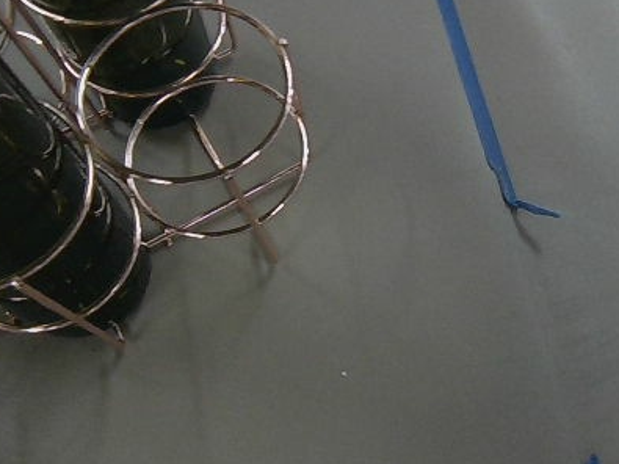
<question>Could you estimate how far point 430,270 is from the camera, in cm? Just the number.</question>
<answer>38</answer>
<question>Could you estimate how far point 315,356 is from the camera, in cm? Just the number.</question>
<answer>37</answer>
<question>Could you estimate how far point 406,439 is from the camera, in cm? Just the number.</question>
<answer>35</answer>
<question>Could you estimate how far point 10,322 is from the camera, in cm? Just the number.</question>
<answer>35</answer>
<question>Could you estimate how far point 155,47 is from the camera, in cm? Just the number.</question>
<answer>37</answer>
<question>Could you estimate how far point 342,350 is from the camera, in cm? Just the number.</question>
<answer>37</answer>
